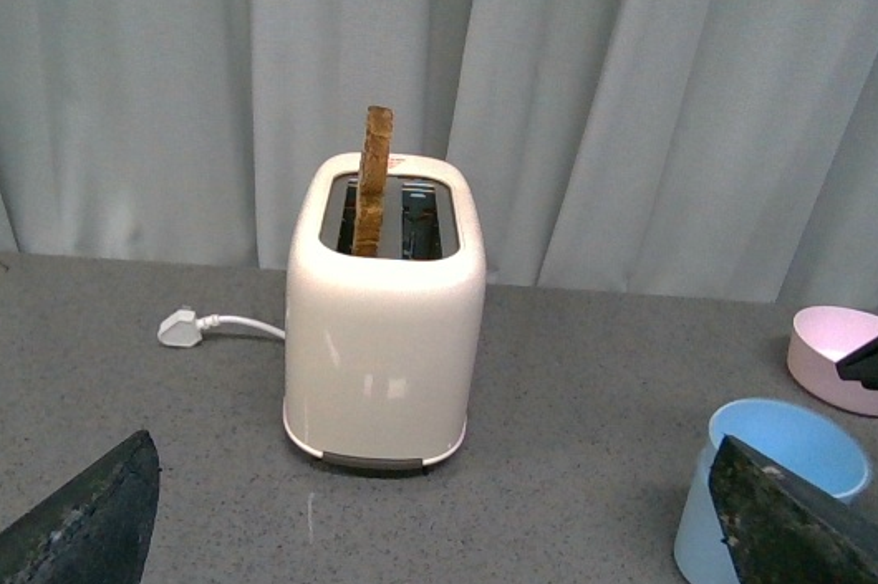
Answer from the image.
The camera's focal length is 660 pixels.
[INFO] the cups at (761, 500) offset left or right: right: 4.4 centimeters
